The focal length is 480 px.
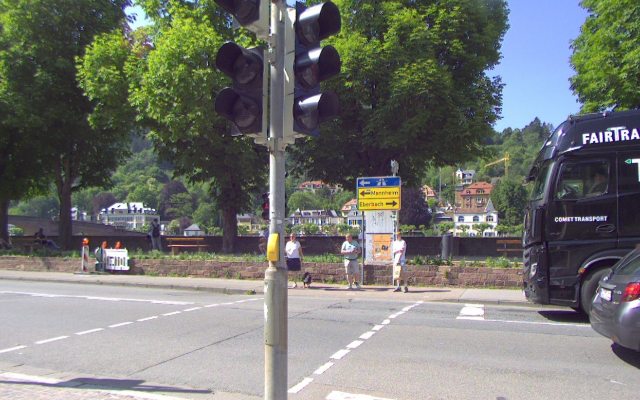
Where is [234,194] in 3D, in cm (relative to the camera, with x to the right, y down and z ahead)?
(-461, -28, 2585)

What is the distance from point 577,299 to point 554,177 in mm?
4390

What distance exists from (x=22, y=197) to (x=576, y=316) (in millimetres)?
37977

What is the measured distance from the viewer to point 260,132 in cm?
333

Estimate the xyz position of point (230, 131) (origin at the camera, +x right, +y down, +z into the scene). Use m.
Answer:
(-0.61, -0.45, 3.27)

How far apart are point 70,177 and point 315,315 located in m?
24.8

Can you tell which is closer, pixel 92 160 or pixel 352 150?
pixel 352 150

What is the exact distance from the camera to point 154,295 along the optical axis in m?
12.2

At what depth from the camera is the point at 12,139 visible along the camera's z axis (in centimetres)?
3332

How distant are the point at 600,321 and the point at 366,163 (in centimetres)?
1787

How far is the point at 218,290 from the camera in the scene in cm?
1433

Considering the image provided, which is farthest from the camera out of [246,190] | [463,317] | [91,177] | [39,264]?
[91,177]

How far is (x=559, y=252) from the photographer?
918 cm

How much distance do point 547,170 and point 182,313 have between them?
755cm

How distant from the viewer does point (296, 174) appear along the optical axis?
71.8ft

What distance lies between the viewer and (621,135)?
360 inches

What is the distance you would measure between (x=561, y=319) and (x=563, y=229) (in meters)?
4.03

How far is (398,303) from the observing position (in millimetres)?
10865

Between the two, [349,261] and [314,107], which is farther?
[349,261]

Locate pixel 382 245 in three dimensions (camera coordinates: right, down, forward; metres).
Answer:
(2.16, 1.55, 16.71)

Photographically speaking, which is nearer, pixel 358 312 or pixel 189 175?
pixel 358 312

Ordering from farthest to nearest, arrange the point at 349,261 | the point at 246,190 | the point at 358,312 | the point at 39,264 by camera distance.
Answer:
the point at 246,190 → the point at 39,264 → the point at 349,261 → the point at 358,312

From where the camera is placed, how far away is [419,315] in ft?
29.4
